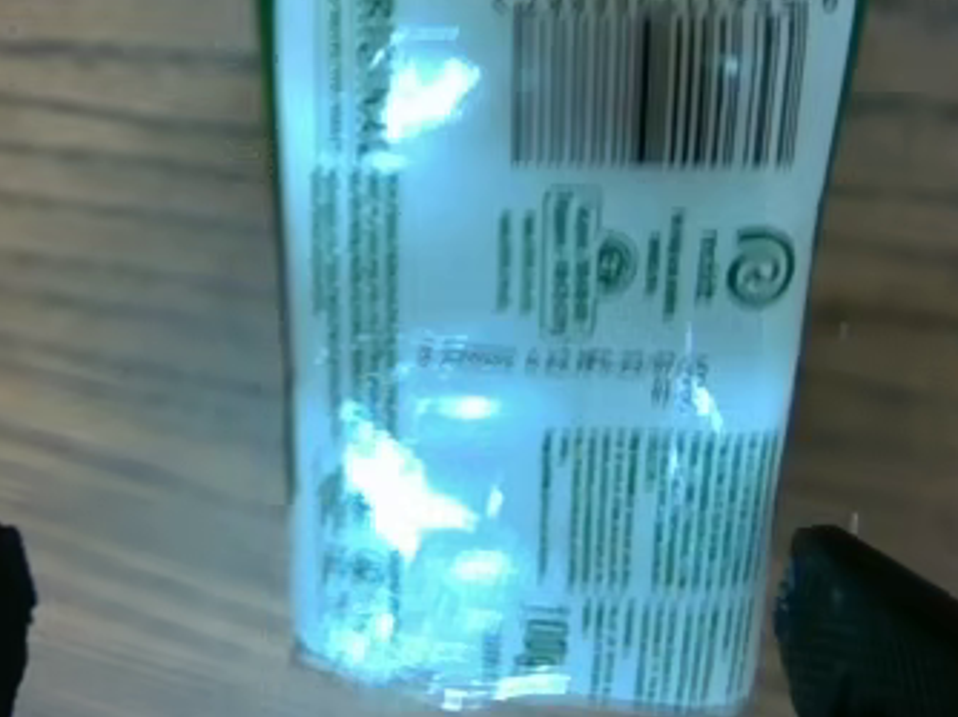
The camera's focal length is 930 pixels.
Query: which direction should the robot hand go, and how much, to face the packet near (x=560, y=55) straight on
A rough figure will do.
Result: Right: 2cm / up: 5cm.
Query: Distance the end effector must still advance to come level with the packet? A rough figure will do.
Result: Around 1cm.
